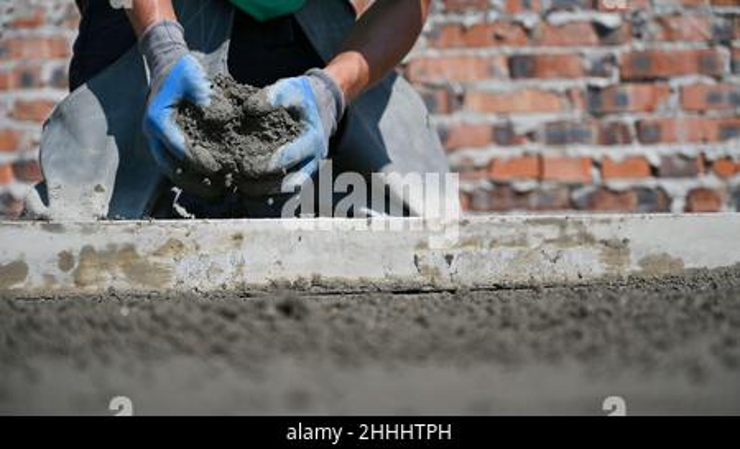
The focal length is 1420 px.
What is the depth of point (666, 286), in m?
1.893
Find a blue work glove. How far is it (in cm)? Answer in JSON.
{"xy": [170, 91], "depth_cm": 199.6}
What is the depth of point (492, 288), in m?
1.878
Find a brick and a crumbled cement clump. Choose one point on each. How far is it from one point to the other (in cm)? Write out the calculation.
Brick: at (670, 63), depth ≈ 310.3 cm
Crumbled cement clump: at (232, 140), depth ≈ 196.9 cm
Difference across the image ≈ 87.6 cm
Depth difference = 310.3 - 196.9 = 113.4 cm
Total distance = sqrt(difference across the image^2 + depth difference^2) = sqrt(87.6^2 + 113.4^2) = 143.3 cm
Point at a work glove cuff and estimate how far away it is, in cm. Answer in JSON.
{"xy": [328, 99], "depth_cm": 208.2}
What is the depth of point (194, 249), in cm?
183.7
